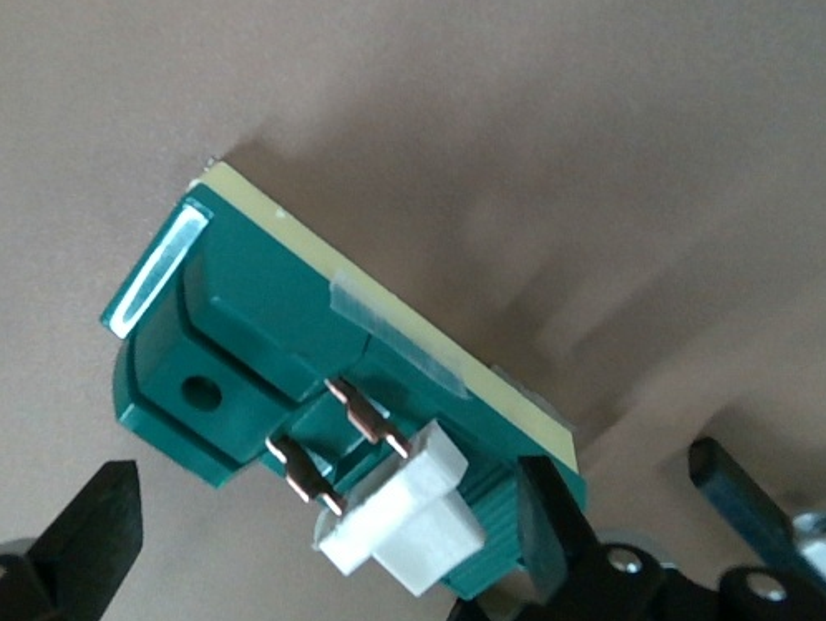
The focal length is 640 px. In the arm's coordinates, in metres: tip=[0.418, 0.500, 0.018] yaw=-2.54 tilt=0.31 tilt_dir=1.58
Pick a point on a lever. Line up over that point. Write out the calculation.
Lever: pixel (402, 523)
Where the gripper would land: (329, 468)
Gap right in the picture ≈ 0.022 m
Gap up in the picture ≈ 0.007 m (measured in the arm's xy plane; from this camera angle, the point appears below the landing spot)
Picture right, in the arm's axes = (cos(yaw), sin(yaw)) = (cos(-2.54), sin(-2.54)) = (-0.824, -0.566)
Picture up, in the arm's axes = (-sin(yaw), cos(yaw)) = (0.566, -0.824)
Move = gap right × picture right + gap up × picture up = 0.022 × (-0.824, -0.566) + 0.007 × (0.566, -0.824) = (-0.014, -0.018) m
Target = tip + move = (0.418, 0.500) + (-0.014, -0.018) = (0.404, 0.482) m
Length of the move = √((-0.014)² + (-0.018)²) = 0.023 m
Lined up already (within 0.02 m)? 0.023 ≥ 0.02, so no
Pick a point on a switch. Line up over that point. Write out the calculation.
Switch: pixel (302, 349)
Where the gripper would land: (329, 468)
Gap right in the picture ≈ 0.001 m
Gap up in the picture ≈ 0.048 m
Picture right, in the arm's axes = (cos(yaw), sin(yaw)) = (cos(-2.54), sin(-2.54)) = (-0.824, -0.566)
Picture up, in the arm's axes = (-sin(yaw), cos(yaw)) = (0.566, -0.824)
Move = gap right × picture right + gap up × picture up = 0.001 × (-0.824, -0.566) + 0.048 × (0.566, -0.824) = (0.026, -0.040) m
Target = tip + move = (0.418, 0.500) + (0.026, -0.040) = (0.444, 0.460) m
Length of the move = √(0.026² + (-0.040)²) = 0.048 m
Lined up already (within 0.02 m)? 0.048 ≥ 0.02, so no
